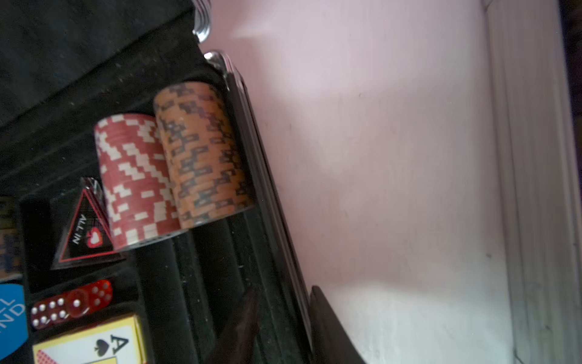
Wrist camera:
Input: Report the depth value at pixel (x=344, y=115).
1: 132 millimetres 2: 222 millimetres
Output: 1
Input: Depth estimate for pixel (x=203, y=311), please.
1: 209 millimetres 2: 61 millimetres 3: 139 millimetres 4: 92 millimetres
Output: 3
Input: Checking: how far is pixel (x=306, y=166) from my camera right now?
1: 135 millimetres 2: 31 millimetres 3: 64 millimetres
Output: 1
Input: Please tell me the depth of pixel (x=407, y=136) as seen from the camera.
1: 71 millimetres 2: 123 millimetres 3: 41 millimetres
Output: 2
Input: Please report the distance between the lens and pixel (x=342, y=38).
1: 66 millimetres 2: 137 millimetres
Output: 2
